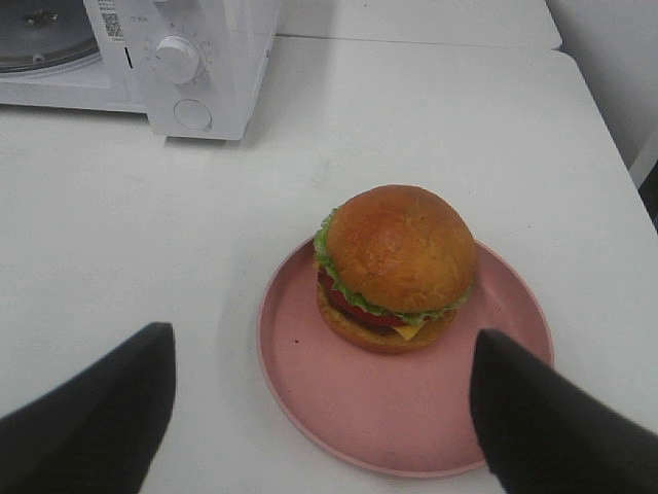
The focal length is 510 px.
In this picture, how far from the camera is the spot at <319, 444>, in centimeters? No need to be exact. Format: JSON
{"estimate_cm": 31}
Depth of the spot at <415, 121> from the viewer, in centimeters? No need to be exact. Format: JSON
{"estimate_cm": 56}
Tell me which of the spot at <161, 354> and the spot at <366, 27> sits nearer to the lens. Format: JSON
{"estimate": "spot at <161, 354>"}
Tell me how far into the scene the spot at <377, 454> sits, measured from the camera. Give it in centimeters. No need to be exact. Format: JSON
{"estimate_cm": 32}
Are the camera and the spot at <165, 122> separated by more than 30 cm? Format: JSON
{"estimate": true}
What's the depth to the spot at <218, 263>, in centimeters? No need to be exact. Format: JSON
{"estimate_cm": 43}
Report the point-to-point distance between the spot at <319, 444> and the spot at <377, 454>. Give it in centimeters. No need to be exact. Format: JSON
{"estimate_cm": 4}
